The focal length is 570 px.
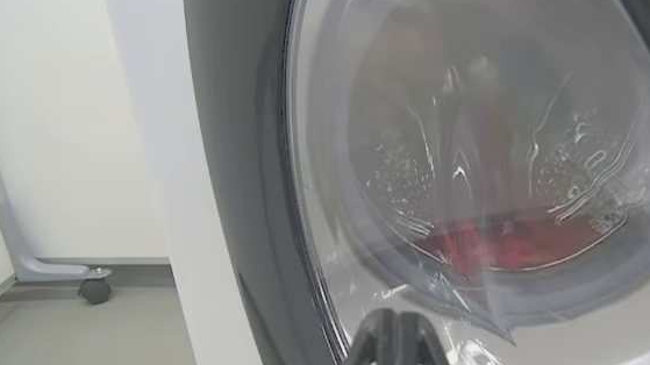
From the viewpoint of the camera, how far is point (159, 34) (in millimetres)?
393

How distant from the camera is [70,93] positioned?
3.278ft

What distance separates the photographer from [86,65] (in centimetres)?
97.8

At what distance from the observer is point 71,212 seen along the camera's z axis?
3.557ft

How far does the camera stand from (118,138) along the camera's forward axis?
3.349 feet

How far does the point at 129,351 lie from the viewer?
969 mm

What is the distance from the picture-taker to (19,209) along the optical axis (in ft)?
3.612

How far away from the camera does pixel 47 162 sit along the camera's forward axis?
105.3cm

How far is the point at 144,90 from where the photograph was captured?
40.6 centimetres
